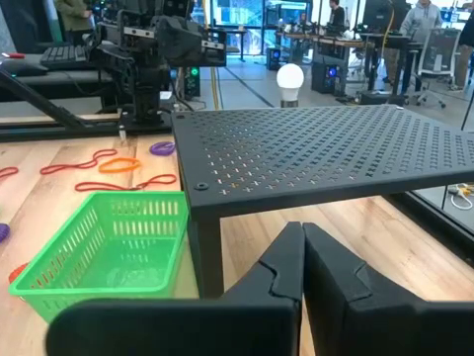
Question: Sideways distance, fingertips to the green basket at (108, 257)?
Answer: 0.191 meters left

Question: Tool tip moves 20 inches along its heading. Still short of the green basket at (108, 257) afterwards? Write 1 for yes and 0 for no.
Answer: 0

